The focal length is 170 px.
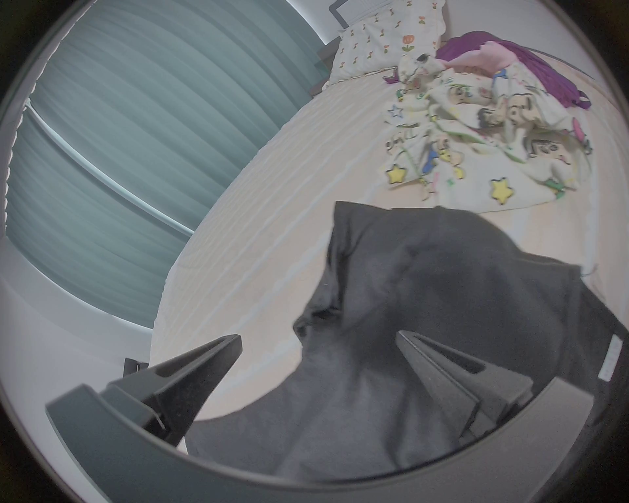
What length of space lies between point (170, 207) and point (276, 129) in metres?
0.990

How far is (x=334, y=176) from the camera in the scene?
262 millimetres

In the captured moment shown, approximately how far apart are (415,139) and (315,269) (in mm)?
174

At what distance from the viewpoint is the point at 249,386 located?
0.171m

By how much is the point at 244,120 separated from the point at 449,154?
4.278ft

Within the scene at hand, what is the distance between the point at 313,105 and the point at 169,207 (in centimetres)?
121.4

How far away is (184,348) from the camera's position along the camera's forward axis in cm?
33.2

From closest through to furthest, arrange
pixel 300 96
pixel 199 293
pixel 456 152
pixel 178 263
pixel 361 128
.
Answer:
1. pixel 456 152
2. pixel 361 128
3. pixel 199 293
4. pixel 178 263
5. pixel 300 96

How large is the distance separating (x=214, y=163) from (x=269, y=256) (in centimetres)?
117.8

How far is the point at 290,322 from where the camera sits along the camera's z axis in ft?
0.602

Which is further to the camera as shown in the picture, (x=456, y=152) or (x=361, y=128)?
(x=361, y=128)

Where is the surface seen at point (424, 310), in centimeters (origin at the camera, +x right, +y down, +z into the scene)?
(7.6, 4.1, 10.1)

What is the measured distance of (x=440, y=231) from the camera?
0.111m

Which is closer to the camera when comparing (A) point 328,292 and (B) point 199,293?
(A) point 328,292

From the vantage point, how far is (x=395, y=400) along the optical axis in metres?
0.086

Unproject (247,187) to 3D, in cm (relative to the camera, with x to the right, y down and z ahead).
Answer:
(-24.2, -23.5, 57.1)

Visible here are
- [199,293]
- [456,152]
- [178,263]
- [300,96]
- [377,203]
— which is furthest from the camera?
[300,96]

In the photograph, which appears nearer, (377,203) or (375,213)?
(375,213)

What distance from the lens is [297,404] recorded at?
0.404ft

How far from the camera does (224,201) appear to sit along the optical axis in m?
0.722

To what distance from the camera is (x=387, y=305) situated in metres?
0.120

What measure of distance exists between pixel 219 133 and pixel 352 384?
1.390 m

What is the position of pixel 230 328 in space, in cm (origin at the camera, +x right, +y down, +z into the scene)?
(-13.6, 12.5, 24.6)
